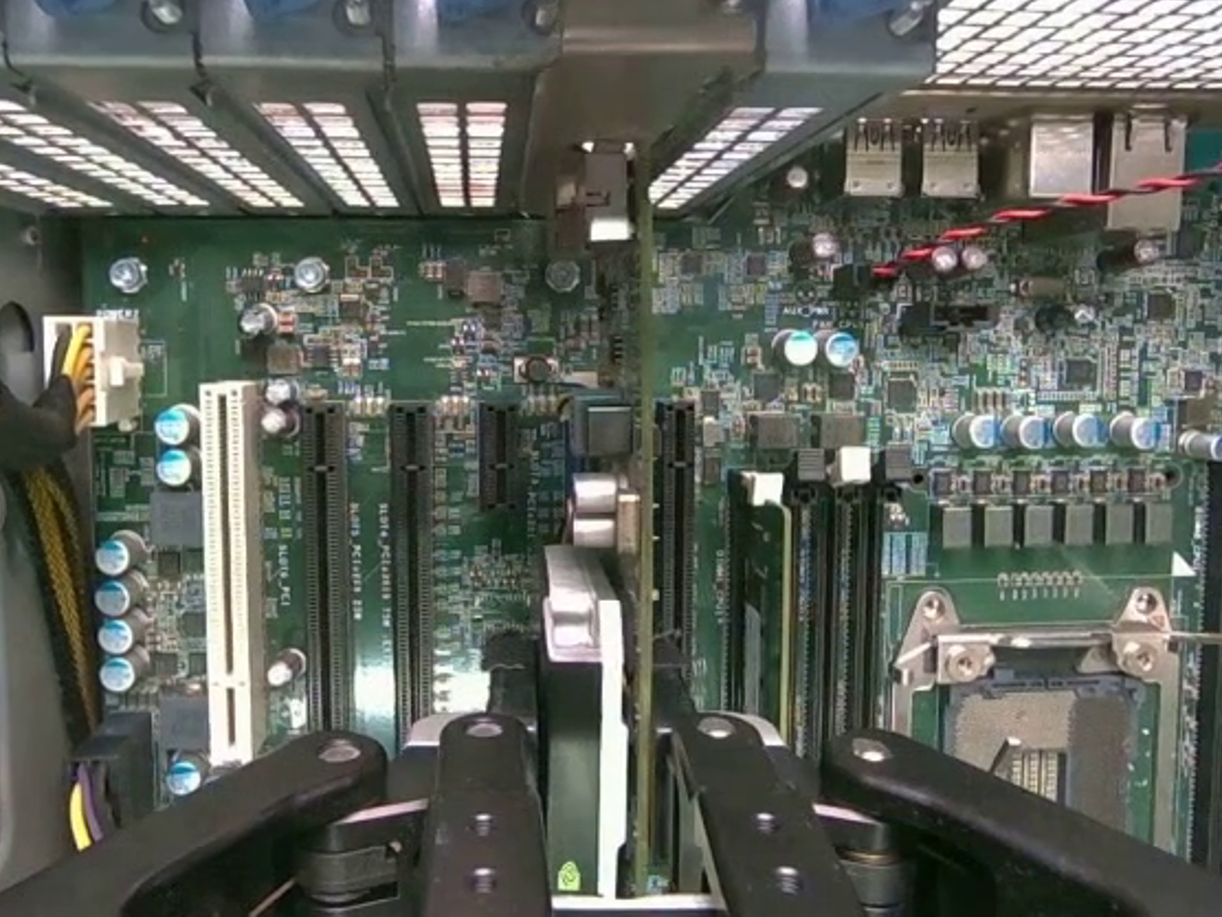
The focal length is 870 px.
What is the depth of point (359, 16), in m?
0.093
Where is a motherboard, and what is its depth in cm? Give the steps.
Position in the image: (928, 489)
Edges: (95, 472), (1208, 519)
Apparent span = sqrt((1208 - 95)**2 + (519 - 472)**2) = 1114 px
True span ~ 27.5 cm
Depth = focal length * true span / apparent span = 870 * 27.5 / 1114 = 21.5 cm
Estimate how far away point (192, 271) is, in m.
0.200
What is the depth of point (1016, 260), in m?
0.210
